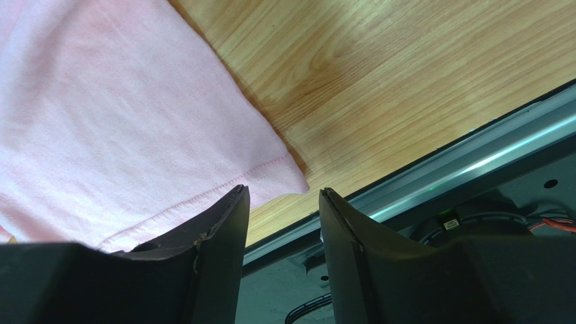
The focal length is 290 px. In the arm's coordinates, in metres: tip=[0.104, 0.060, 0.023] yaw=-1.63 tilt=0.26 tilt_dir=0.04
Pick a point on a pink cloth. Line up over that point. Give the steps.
Pink cloth: pixel (137, 134)
Where the gripper would land: (283, 178)
Error right in the image ≈ -0.076 m
Error up in the image ≈ 0.027 m
Image right, in the arm's axes = (cos(yaw), sin(yaw)) = (cos(-1.63), sin(-1.63)) = (-0.059, -0.998)
Image up, in the arm's axes = (-sin(yaw), cos(yaw)) = (0.998, -0.059)
Move = error right × image right + error up × image up = -0.076 × (-0.059, -0.998) + 0.027 × (0.998, -0.059) = (0.031, 0.074) m
New position = tip + move = (0.104, 0.060) + (0.031, 0.074) = (0.135, 0.134) m
Length of the move = √(0.031² + 0.074²) = 0.080 m
Lined up to begin with (within 0.02 m)? 0.080 ≥ 0.02, so no
